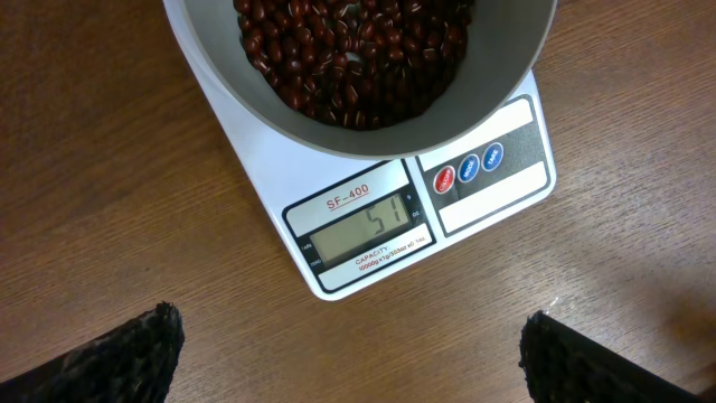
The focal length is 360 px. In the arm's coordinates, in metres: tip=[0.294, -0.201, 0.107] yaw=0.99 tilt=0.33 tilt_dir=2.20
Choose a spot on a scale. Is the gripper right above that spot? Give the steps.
Scale: pixel (366, 214)
Going straight down, the gripper lands at: (334, 239)
Offset right in the image ~ 0.016 m
Offset up in the image ~ 0.013 m
Image right, in the arm's axes = (cos(yaw), sin(yaw)) = (cos(0.99), sin(0.99)) = (0.549, 0.836)
Image up, in the arm's axes = (-sin(yaw), cos(yaw)) = (-0.836, 0.549)
Move = offset right * image right + offset up * image up = 0.016 * (0.549, 0.836) + 0.013 * (-0.836, 0.549) = (-0.002, 0.021) m
Target = tip + move = (0.294, -0.201) + (-0.002, 0.021) = (0.292, -0.180) m
Distance to move = sqrt((-0.002)**2 + 0.021**2) = 0.021 m
Lined up (within 0.02 m)? 0.021 >= 0.02, so no
